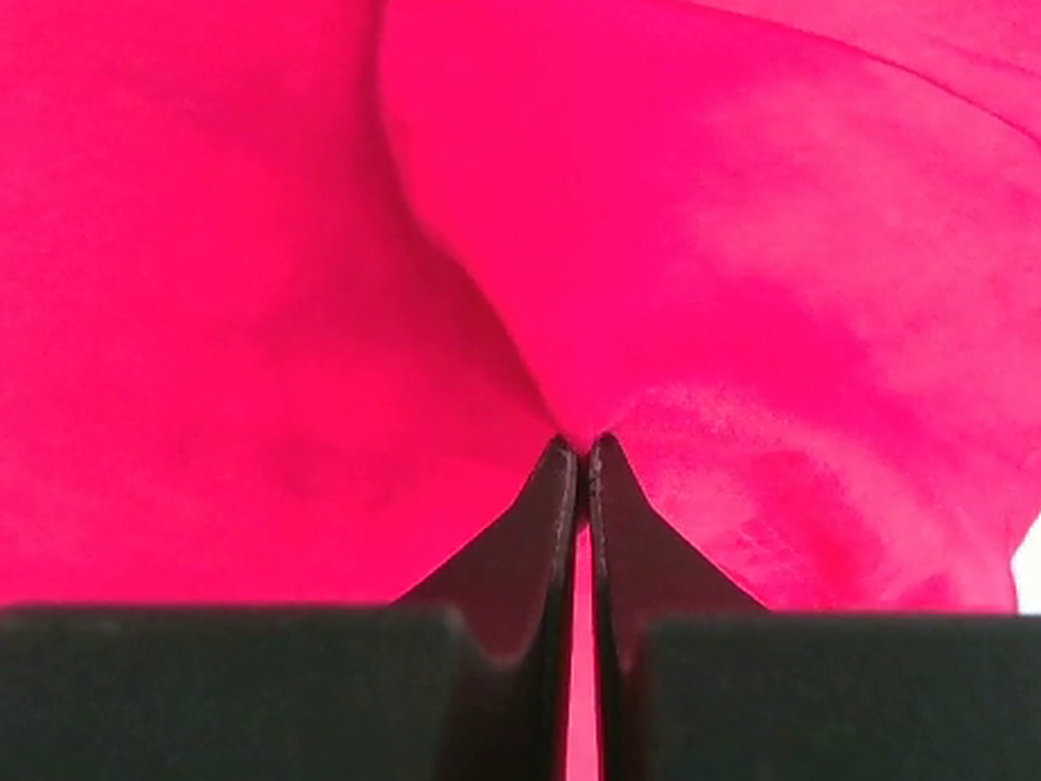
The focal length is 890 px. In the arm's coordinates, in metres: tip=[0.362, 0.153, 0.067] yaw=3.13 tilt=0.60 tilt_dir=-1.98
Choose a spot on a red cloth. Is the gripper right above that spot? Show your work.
Red cloth: at (344, 143)
Where the gripper would land: (535, 369)
Offset right in the image ~ -0.036 m
Offset up in the image ~ 0.047 m
Image right, in the arm's axes = (cos(yaw), sin(yaw)) = (cos(3.13), sin(3.13)) = (-1.000, 0.012)
Image up, in the arm's axes = (-sin(yaw), cos(yaw)) = (-0.012, -1.000)
Move = offset right * image right + offset up * image up = -0.036 * (-1.000, 0.012) + 0.047 * (-0.012, -1.000) = (0.035, -0.047) m
Target = tip + move = (0.362, 0.153) + (0.035, -0.047) = (0.397, 0.106) m
Distance to move = sqrt(0.035**2 + (-0.047)**2) = 0.059 m
Lined up (within 0.02 m)? 0.059 >= 0.02, so no
